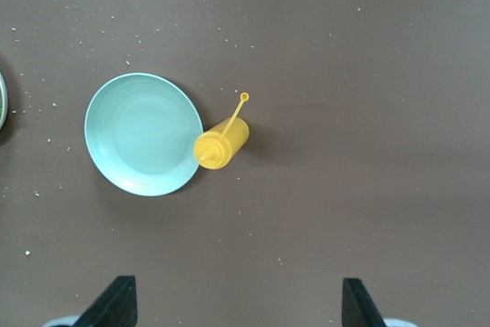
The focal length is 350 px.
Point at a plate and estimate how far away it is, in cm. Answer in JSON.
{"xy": [143, 128], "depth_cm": 57.4}
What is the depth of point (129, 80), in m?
0.543
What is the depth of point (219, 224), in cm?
60.7
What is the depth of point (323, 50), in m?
0.520
